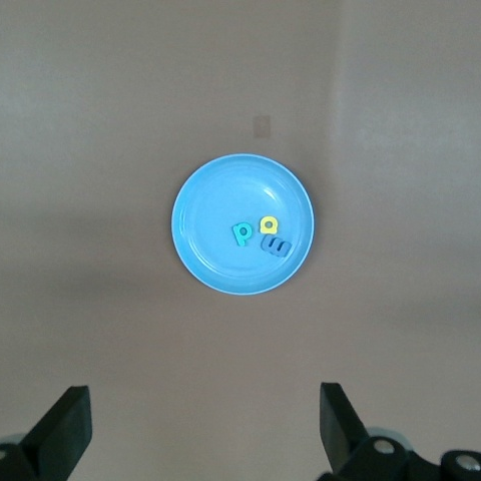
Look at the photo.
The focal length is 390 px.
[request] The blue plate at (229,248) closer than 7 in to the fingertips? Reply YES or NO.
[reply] NO
